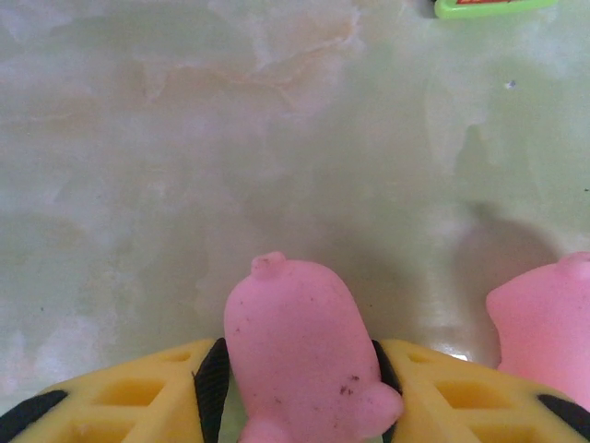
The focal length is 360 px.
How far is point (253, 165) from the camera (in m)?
0.093
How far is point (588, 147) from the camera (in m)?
0.092
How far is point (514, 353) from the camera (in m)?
0.081
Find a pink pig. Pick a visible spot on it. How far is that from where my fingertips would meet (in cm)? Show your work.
Where the fingertips would meet: pixel (299, 334), depth ~ 9.5 cm
Pink pig: pixel (304, 357), depth ~ 6.9 cm
Ahead = object depth - fingertip depth = 6.9 - 9.5 = -2.6 cm
Right of the fingertips ~ 0.1 cm
Down from the fingertips ~ -0.4 cm
Straight-line distance = sqrt(ahead**2 + right**2 + down**2) = sqrt((-2.6)**2 + 0.1**2 + (-0.4)**2) = 2.6 cm
